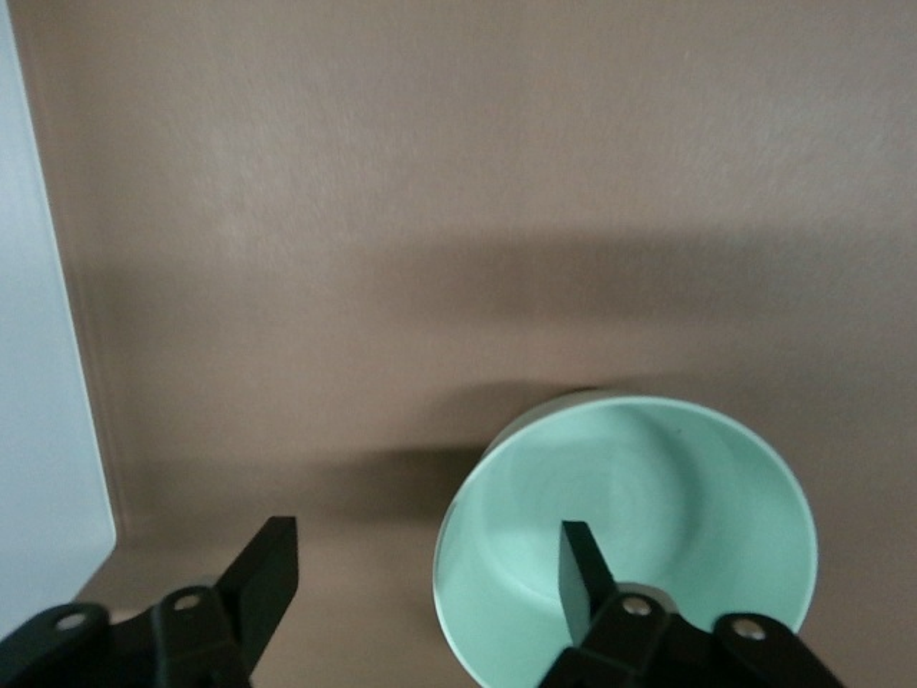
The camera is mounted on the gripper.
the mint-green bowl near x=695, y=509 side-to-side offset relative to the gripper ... 10 cm right.
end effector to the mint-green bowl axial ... 5 cm.
